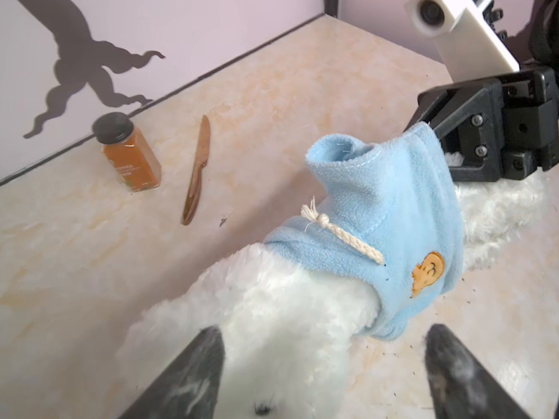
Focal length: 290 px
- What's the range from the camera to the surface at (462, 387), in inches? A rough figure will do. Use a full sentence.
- The distance from the camera to the surface at (462, 387) is 3 inches.
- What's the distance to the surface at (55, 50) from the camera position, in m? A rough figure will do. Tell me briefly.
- The surface at (55, 50) is at a depth of 0.48 metres.
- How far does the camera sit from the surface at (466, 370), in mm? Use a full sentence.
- The distance from the camera to the surface at (466, 370) is 71 millimetres.
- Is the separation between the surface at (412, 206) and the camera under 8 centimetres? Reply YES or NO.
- NO
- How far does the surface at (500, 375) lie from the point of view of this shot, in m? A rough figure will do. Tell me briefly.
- The surface at (500, 375) is at a depth of 0.29 metres.
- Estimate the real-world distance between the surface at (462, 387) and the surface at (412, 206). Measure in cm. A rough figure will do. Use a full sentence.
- A straight line from the surface at (462, 387) to the surface at (412, 206) would be 12 centimetres long.
